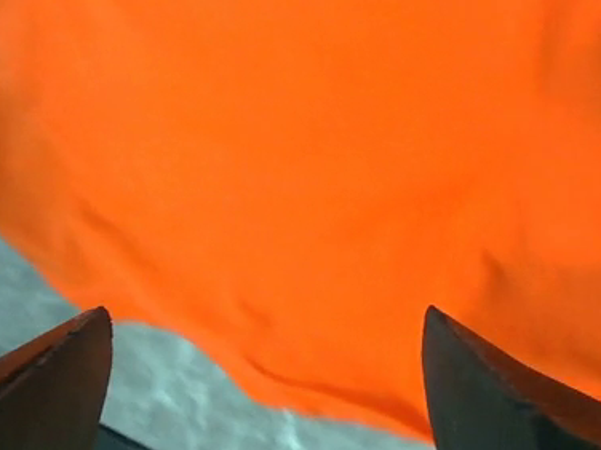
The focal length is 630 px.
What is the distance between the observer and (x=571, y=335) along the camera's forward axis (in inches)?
9.74

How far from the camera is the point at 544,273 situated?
24.8 centimetres

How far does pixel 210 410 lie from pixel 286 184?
0.167 meters

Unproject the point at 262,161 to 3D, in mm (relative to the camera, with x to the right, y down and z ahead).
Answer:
(-19, -31, 313)

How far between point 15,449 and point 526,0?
8.41 inches

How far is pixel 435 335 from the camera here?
133 mm

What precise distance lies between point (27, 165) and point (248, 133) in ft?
0.659

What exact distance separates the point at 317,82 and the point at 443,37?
0.062 m

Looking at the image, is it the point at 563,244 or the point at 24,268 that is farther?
the point at 24,268

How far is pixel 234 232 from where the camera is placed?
1.105 feet

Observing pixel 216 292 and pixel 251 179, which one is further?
pixel 216 292

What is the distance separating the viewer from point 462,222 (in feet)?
0.858

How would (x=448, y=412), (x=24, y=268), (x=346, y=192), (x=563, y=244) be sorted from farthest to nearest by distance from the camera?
(x=24, y=268) > (x=346, y=192) > (x=563, y=244) > (x=448, y=412)

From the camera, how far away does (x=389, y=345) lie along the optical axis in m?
0.297

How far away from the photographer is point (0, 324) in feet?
1.706

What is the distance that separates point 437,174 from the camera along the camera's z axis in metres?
0.262

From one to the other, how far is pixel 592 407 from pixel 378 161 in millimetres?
196

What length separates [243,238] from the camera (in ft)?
1.097

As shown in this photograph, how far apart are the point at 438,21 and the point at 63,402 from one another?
0.197 m

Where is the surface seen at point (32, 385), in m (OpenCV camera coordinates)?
(-0.044, 0.026, 0.101)

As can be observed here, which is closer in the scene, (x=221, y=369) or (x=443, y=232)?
(x=443, y=232)

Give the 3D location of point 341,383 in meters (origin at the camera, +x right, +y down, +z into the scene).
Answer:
(0.021, 0.081, 0.319)

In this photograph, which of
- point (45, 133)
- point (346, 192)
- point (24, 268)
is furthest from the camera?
point (24, 268)
